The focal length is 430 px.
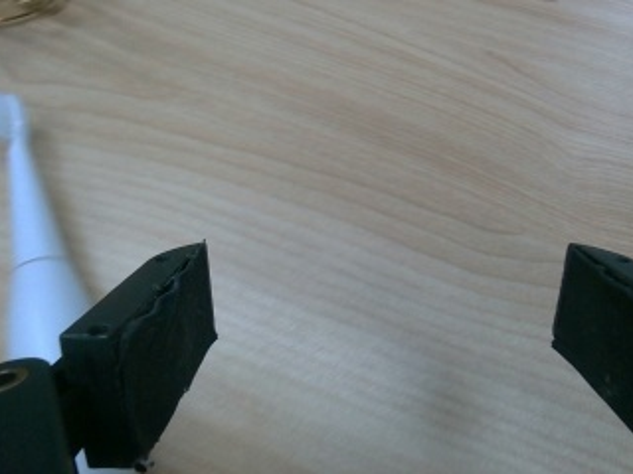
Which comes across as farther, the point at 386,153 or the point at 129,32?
the point at 129,32

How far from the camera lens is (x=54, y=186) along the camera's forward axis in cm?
17.2

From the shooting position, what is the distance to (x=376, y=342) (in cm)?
14.2

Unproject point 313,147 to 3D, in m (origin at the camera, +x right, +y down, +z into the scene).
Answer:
(-0.001, -0.037, 0.180)

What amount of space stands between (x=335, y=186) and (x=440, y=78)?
7.9 cm

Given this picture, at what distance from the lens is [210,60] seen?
20.3cm

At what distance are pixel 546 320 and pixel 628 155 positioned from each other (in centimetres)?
9.2

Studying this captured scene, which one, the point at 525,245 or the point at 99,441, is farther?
the point at 525,245

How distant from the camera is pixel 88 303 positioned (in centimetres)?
13.8

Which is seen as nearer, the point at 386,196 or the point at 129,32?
the point at 386,196

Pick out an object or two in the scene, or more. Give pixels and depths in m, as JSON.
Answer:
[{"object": "toothbrush", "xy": [30, 245], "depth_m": 0.140}]

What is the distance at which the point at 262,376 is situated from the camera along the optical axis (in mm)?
137

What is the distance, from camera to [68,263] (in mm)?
142

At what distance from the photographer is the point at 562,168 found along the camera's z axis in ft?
0.570

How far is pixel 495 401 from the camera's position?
132 mm

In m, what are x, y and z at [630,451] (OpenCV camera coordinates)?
(0.096, 0.066, 0.124)

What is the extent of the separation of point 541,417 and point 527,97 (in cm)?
13.9

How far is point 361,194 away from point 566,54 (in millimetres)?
136
